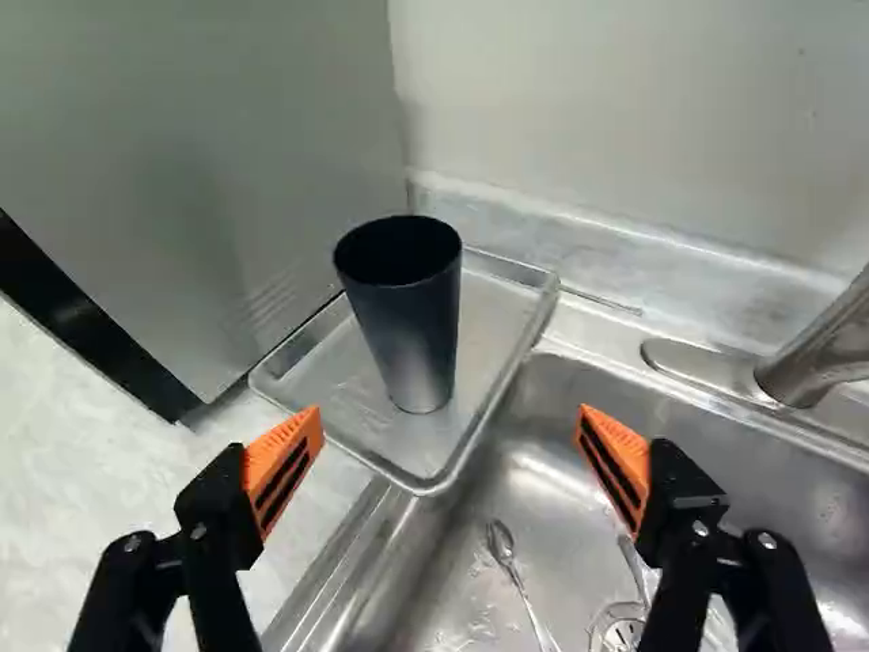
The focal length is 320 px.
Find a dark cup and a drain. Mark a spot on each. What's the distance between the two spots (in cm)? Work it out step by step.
Dark cup: at (401, 328), depth ≈ 22.1 cm
Drain: at (623, 633), depth ≈ 37.4 cm
Gap across the image ≈ 42.9 cm
Depth gap = 37.4 − 22.1 = 15.3 cm
Distance = √(gap across the image² + depth gap²) = √(42.9² + 15.3²) = 45.5 cm
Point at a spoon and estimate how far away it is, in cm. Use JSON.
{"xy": [503, 545], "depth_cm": 42.3}
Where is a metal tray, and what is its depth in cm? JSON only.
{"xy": [356, 409], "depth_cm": 32.2}
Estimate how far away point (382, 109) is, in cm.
34.6
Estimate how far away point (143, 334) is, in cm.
22.3
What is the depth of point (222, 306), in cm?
26.8
